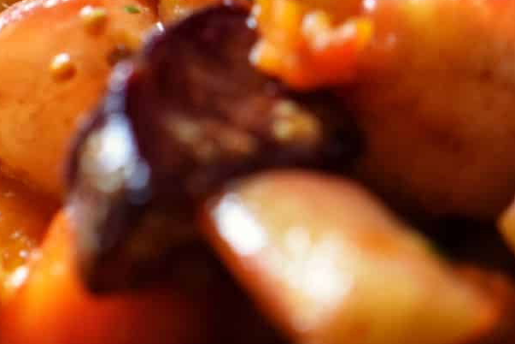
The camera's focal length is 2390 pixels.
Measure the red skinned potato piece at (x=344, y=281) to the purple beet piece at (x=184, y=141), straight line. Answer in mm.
around 20 mm
